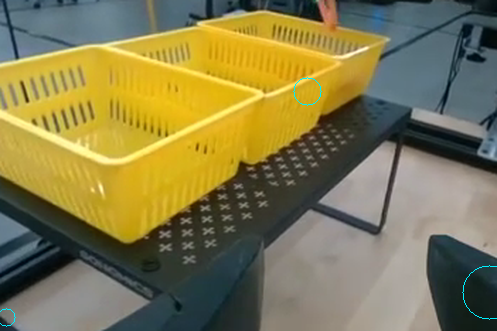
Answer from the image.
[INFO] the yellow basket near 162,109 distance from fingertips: 9.4 inches
